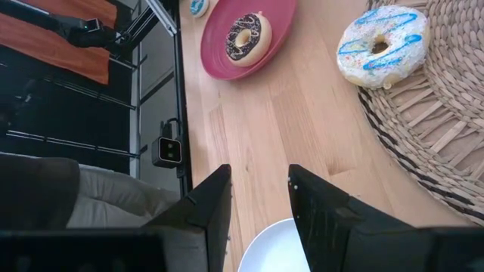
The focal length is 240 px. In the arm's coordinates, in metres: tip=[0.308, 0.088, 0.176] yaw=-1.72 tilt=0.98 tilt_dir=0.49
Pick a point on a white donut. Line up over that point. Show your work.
White donut: at (392, 25)
Going straight down, the gripper lands at: (377, 204)
Offset right in the picture ≈ 0.054 m
Offset up in the picture ≈ 0.162 m
Picture right, in the arm's axes = (cos(yaw), sin(yaw)) = (cos(-1.72), sin(-1.72)) = (-0.149, -0.989)
Picture up, in the arm's axes = (-sin(yaw), cos(yaw)) = (0.989, -0.149)
Move = offset right · picture right + offset up · picture up = 0.054 · (-0.149, -0.989) + 0.162 · (0.989, -0.149) = (0.152, -0.078) m
New position = tip + move = (0.308, 0.088) + (0.152, -0.078) = (0.460, 0.010) m
Distance to move = √(0.152² + (-0.078)²) = 0.171 m
Lined up already (within 0.02 m)? 0.171 ≥ 0.02, so no
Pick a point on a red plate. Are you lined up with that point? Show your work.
Red plate: at (219, 68)
Going straight down, the gripper lands at: (377, 204)
Offset right in the picture ≈ -0.206 m
Offset up in the picture ≈ 0.245 m
Picture right, in the arm's axes = (cos(yaw), sin(yaw)) = (cos(-1.72), sin(-1.72)) = (-0.149, -0.989)
Picture up, in the arm's axes = (-sin(yaw), cos(yaw)) = (0.989, -0.149)
Move = offset right · picture right + offset up · picture up = -0.206 · (-0.149, -0.989) + 0.245 · (0.989, -0.149) = (0.273, 0.167) m
New position = tip + move = (0.308, 0.088) + (0.273, 0.167) = (0.581, 0.255) m
Distance to move = √(0.273² + 0.167²) = 0.320 m
Lined up (within 0.02 m)? 0.320 ≥ 0.02, so no
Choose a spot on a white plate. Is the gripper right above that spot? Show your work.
White plate: at (274, 252)
Going straight down, the gripper lands at: (377, 204)
Offset right in the picture ≈ -0.119 m
Offset up in the picture ≈ -0.048 m
Picture right, in the arm's axes = (cos(yaw), sin(yaw)) = (cos(-1.72), sin(-1.72)) = (-0.149, -0.989)
Picture up, in the arm's axes = (-sin(yaw), cos(yaw)) = (0.989, -0.149)
Move = offset right · picture right + offset up · picture up = -0.119 · (-0.149, -0.989) + (-0.048) · (0.989, -0.149) = (-0.030, 0.125) m
New position = tip + move = (0.308, 0.088) + (-0.030, 0.125) = (0.278, 0.213) m
Distance to move = √((-0.030)² + 0.125²) = 0.129 m
Lined up (within 0.02 m)? 0.129 ≥ 0.02, so no
